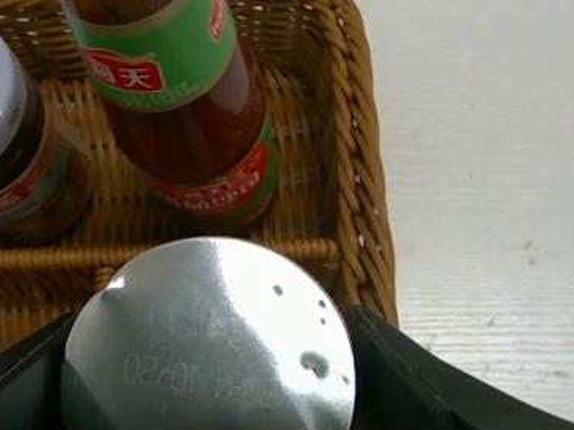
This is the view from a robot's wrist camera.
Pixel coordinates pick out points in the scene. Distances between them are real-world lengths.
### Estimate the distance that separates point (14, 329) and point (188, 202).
The distance is about 112 millimetres.

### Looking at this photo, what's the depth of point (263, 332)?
Close to 109 millimetres.

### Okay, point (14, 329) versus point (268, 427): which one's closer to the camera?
That's point (268, 427).

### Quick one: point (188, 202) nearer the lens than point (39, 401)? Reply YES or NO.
NO

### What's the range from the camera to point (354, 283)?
222 millimetres or so.

